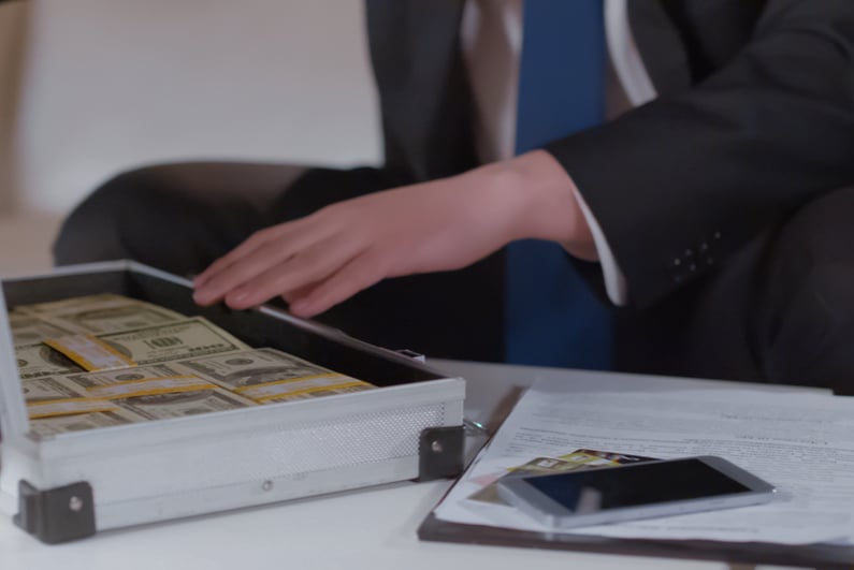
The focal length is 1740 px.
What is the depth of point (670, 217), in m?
1.20
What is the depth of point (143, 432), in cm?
82.2
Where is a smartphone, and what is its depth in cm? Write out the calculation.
Pixel: (635, 492)
Edge pixels: (500, 496), (772, 485)
Apparent size = √((772 - 500)² + (496 - 485)²) = 272 px
Actual size ≈ 13.3 cm
Distance from the camera = focal length · actual size / apparent size = 1740 · 13.3 / 272 = 85.1 cm
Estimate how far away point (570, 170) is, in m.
1.18
